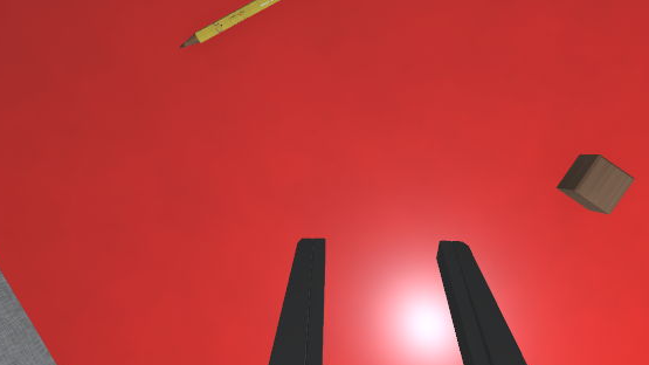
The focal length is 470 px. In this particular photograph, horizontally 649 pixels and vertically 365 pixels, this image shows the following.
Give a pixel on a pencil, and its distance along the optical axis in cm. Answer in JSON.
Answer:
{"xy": [255, 6], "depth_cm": 33.8}

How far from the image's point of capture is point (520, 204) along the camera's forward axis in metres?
0.347

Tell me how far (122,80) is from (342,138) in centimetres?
16.8

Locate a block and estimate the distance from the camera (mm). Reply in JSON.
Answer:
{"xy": [595, 183], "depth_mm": 315}

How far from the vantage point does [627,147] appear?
342mm

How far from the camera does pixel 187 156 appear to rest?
13.93 inches

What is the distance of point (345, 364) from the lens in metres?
0.359

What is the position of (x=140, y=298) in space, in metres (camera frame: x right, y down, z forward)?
(-0.139, 0.088, 0.361)

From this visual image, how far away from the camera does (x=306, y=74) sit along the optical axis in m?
0.347

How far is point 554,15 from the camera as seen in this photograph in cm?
33.8

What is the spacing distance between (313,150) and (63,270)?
210mm

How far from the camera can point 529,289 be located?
0.350 m

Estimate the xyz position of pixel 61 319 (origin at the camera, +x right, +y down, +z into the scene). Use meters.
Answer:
(-0.200, 0.105, 0.364)

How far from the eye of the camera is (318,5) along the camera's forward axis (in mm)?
344

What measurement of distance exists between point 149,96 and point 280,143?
103mm

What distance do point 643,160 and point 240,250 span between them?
31.0cm
